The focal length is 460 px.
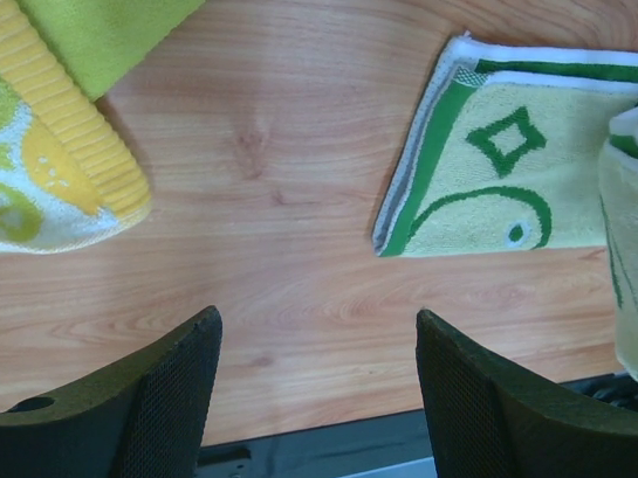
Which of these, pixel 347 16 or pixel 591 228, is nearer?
pixel 347 16

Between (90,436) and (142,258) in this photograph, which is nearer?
(90,436)

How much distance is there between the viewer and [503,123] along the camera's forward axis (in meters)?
0.230

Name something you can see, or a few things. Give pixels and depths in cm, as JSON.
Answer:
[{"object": "green towel", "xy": [488, 182], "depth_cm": 25.0}, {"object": "lemon towel", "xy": [20, 159], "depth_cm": 16.8}]

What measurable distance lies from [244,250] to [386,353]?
0.556 ft

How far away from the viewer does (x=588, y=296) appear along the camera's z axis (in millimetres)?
388

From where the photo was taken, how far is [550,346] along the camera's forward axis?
436 mm

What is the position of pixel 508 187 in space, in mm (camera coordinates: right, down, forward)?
(108, -29, 260)

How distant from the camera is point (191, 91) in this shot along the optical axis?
184 millimetres

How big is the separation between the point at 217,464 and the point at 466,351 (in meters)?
0.369

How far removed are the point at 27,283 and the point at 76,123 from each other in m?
0.101

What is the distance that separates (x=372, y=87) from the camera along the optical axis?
20.4 cm

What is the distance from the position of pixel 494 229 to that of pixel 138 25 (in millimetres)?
220

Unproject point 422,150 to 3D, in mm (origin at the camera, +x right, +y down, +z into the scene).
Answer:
(49, -43, 221)

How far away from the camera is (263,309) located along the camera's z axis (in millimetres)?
284

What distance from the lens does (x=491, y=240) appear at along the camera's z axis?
0.284 metres

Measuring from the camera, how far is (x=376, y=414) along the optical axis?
0.431 m

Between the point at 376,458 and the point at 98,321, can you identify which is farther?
the point at 376,458
